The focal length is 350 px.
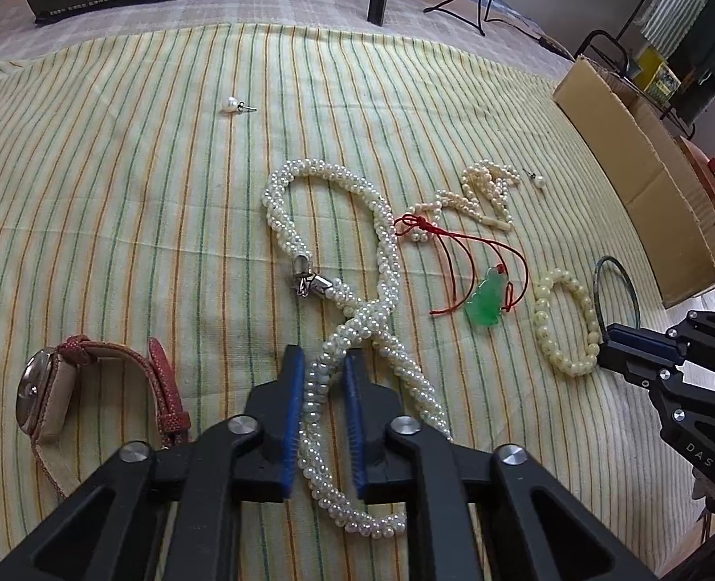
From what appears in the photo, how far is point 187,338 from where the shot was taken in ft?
0.362

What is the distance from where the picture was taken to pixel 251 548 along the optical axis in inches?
3.53

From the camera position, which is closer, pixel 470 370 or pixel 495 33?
pixel 470 370

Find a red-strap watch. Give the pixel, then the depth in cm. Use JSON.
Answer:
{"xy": [52, 399], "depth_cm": 7.3}

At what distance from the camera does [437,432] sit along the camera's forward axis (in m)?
0.080

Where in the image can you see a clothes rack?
[691, 0]

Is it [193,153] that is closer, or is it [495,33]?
[193,153]

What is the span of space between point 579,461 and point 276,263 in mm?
175

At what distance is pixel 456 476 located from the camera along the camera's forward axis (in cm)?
6.4

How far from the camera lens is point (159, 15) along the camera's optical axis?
0.186 m

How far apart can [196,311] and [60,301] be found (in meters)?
0.056

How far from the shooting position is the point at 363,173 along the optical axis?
0.540 feet

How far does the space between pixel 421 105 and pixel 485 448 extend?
0.200m

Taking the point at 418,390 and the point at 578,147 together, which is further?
the point at 578,147

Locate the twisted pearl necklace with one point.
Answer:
[380,285]

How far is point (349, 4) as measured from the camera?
269 millimetres

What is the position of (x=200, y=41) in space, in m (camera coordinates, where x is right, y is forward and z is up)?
(-0.103, 0.177, 0.170)

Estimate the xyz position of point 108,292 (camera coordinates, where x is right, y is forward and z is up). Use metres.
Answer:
(-0.090, 0.105, -0.002)

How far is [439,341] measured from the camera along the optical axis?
14.0cm

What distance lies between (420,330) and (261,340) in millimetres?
62
